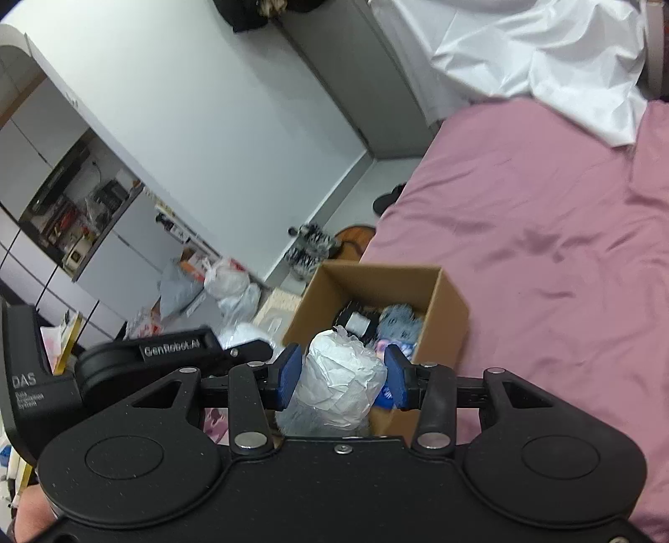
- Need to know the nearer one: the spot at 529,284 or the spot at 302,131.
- Should be the spot at 529,284.
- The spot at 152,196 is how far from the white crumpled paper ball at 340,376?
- The distance is about 1603 mm.
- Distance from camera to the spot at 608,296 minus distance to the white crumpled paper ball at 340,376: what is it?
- 93 mm, approximately.
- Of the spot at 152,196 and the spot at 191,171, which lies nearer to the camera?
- I'd say the spot at 191,171.
